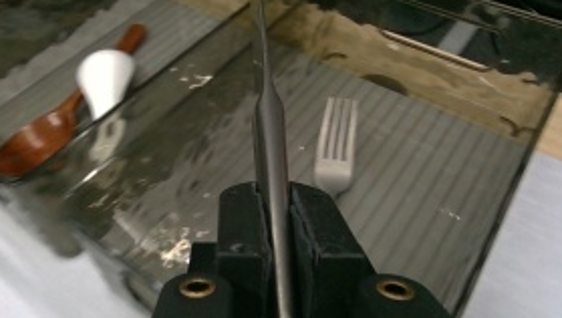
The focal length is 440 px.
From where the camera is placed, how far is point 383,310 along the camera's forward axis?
0.066 meters

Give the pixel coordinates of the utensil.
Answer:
[268, 113]

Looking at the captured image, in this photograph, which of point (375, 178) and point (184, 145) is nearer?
point (184, 145)

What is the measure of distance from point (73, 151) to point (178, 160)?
5.8 cm

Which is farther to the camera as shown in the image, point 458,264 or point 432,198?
point 432,198

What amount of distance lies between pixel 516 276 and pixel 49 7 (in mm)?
382

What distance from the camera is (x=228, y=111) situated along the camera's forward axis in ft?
0.880

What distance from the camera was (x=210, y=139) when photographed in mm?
265

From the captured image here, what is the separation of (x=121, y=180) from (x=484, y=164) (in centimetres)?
22.8

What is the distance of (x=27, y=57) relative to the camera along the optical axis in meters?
0.340

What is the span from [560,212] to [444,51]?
0.126 metres

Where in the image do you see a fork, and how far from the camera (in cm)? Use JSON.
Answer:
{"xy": [335, 141], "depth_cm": 29.8}

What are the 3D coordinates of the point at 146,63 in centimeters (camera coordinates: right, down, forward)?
(-11.2, -7.9, 35.6)

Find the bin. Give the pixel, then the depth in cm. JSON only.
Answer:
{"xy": [458, 19], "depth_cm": 30.6}

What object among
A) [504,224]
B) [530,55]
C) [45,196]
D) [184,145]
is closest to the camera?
[45,196]

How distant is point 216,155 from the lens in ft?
0.921

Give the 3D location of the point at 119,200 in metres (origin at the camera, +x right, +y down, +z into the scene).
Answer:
(-0.087, 0.022, 0.229)

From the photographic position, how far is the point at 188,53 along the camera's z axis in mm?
247

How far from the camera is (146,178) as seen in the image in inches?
8.78

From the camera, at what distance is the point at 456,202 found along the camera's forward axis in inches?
11.05
